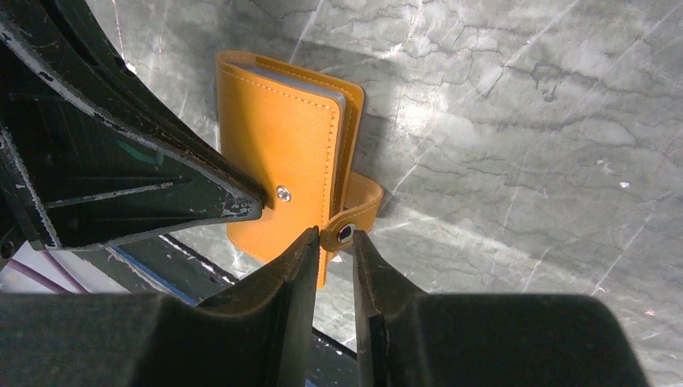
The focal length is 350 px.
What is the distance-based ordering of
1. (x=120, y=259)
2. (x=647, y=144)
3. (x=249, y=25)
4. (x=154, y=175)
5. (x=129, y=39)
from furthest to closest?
(x=120, y=259) → (x=129, y=39) → (x=249, y=25) → (x=154, y=175) → (x=647, y=144)

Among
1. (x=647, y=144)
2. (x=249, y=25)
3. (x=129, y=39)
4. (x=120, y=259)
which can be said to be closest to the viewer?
(x=647, y=144)

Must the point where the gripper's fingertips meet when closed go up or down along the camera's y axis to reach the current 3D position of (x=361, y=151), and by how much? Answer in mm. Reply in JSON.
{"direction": "up", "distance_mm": 38}

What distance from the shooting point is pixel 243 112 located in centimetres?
15.3

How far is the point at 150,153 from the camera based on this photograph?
0.449ft

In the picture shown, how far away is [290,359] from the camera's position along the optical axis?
0.240ft

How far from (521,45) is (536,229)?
72 mm

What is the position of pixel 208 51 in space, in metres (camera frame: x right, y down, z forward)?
(-0.074, -0.075, 0.185)

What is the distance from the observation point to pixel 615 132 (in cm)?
11.6

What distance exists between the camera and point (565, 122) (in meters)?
0.12

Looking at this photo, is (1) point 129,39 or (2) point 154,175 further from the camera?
(1) point 129,39

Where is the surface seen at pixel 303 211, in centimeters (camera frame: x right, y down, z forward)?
(-2.0, 0.9, 16.0)

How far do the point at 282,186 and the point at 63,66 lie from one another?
0.285ft

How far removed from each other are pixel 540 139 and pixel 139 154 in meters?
0.15

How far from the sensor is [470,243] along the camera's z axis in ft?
0.53

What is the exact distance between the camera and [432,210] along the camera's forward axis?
0.16 metres

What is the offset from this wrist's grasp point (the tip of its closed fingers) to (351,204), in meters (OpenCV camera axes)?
(0.008, -0.013, 0.020)

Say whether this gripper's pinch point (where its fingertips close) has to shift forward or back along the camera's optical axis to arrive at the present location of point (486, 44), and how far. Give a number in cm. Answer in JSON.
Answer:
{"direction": "back", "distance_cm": 2.6}

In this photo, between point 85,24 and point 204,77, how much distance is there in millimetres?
72

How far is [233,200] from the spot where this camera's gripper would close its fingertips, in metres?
0.05

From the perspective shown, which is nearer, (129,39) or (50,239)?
(50,239)

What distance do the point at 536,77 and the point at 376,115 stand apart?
0.208 ft

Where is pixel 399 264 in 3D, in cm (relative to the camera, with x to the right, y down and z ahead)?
(2.7, 3.8, 18.6)

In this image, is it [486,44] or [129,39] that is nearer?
[486,44]

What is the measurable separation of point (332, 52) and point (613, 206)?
126mm

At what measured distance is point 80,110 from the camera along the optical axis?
121 millimetres

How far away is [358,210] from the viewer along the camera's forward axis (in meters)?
0.15
